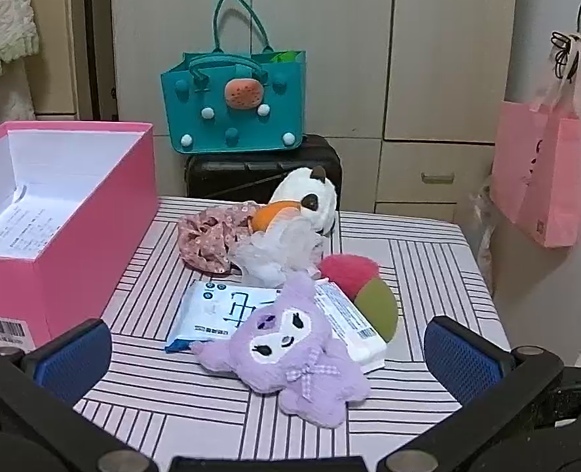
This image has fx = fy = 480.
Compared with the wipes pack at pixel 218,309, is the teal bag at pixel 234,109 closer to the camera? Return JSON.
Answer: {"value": false}
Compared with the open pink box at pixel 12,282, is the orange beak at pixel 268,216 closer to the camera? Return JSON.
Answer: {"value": false}
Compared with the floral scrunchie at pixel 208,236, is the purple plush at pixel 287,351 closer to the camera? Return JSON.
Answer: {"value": true}
